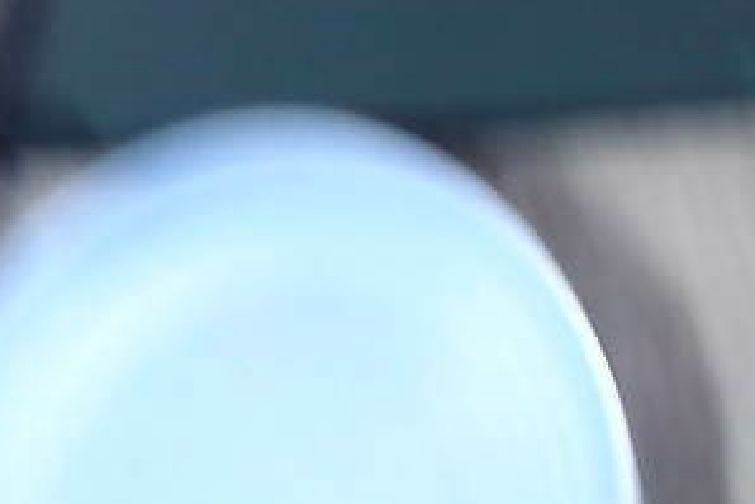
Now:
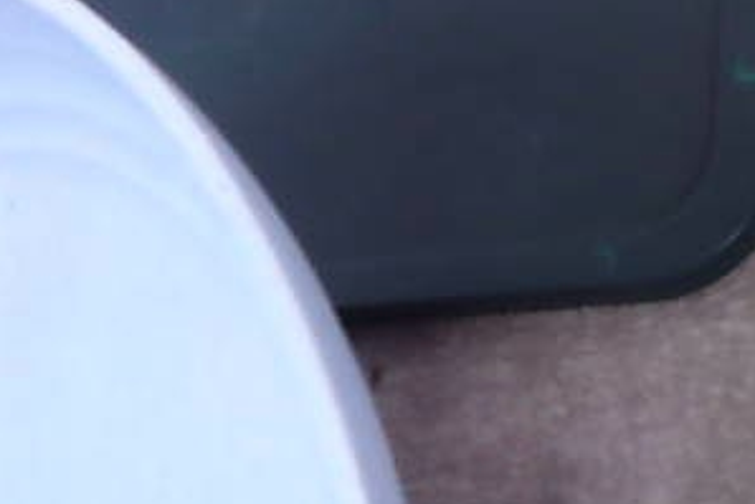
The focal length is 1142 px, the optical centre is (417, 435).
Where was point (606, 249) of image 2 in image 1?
[746, 72]
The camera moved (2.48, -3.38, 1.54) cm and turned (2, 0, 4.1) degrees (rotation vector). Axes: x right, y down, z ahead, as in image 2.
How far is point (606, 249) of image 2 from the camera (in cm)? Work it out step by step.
Same point in image 1: (746, 72)
Lens distortion: small
Without the rotation = (746, 72) rotated by (-2, 0, -4.1) degrees = (717, 93)
Disparity in y = 93 − 249 = -156 px
Pixels from centre = 93 − 435 = -342 px
Depth = (focal length × move down − pixels from centre × move ahead) / disparity = (1142 × (-3.38) − (-342) × 1.54) / (-156) = (-3859.96 − (-526.68)) / (-156) = -3333.28 / (-156) = 21.4 cm
